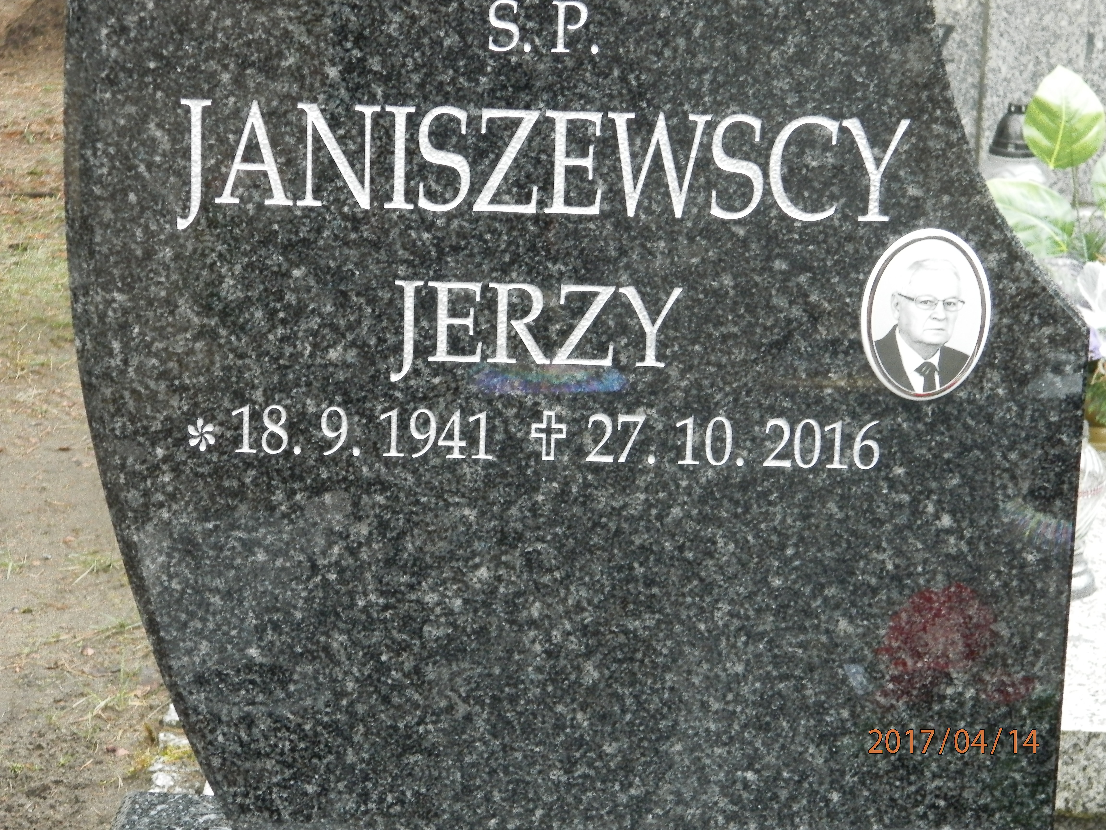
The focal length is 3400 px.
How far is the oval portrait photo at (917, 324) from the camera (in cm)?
286.6
